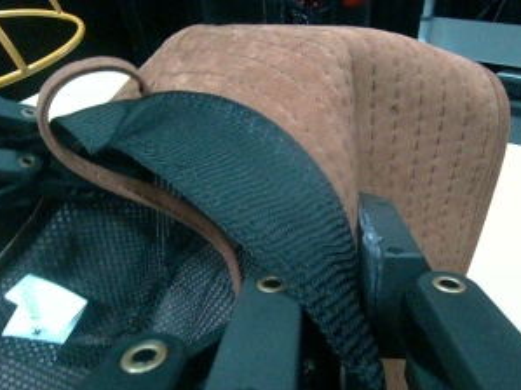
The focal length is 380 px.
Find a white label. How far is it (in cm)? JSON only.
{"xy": [44, 309], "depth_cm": 14.0}
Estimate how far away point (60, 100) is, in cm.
58.9
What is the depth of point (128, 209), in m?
0.154
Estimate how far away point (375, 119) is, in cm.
12.9
